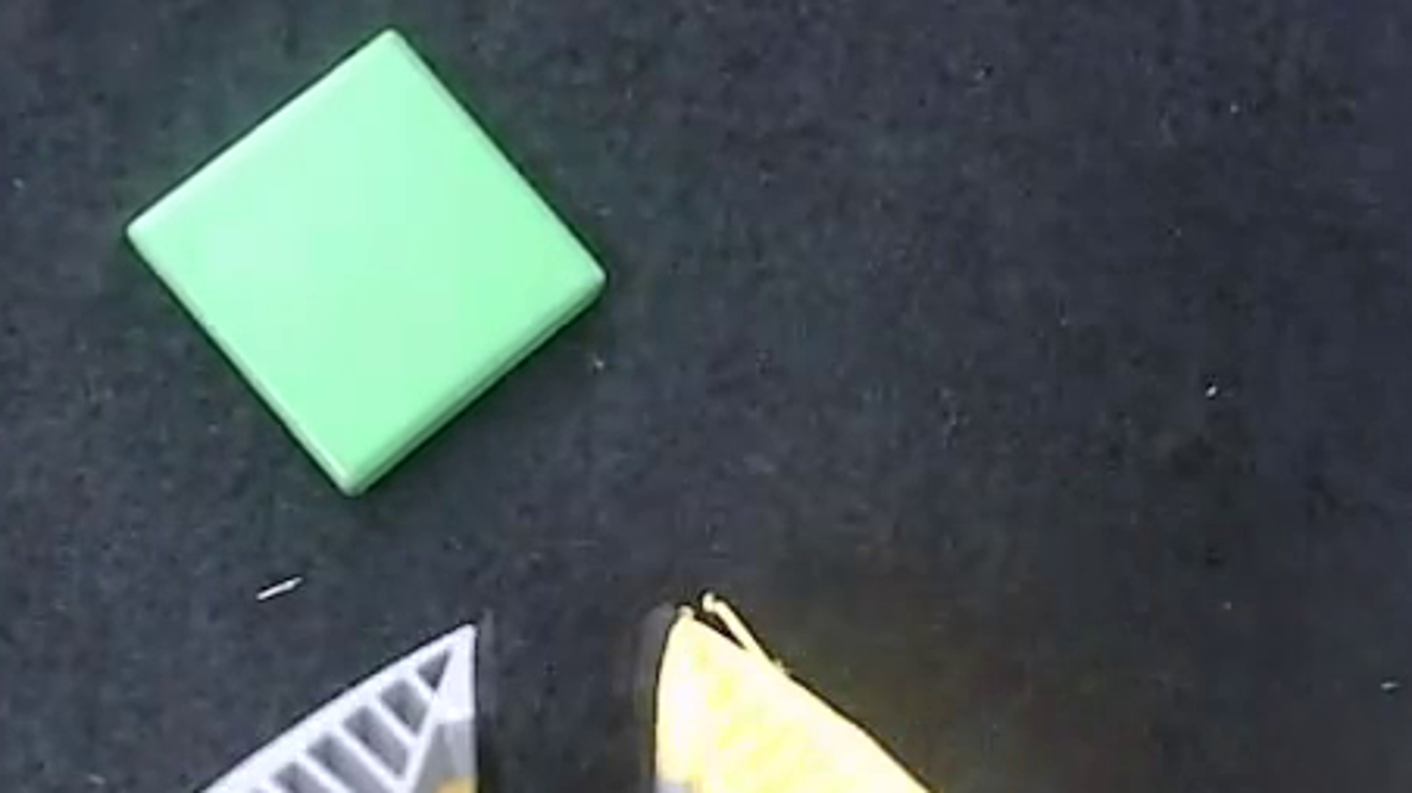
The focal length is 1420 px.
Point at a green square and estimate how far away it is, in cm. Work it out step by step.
Pixel: (363, 257)
Opposite edges: (257, 127), (482, 391)
Apparent span = √((482 - 257)² + (391 - 127)²) = 347 px
Real span ≈ 3.4 cm
Depth = focal length · real span / apparent span = 1420 · 3.4 / 347 = 13.9 cm
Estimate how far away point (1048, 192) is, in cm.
15.5
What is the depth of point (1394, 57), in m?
0.16
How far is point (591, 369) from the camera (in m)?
0.15
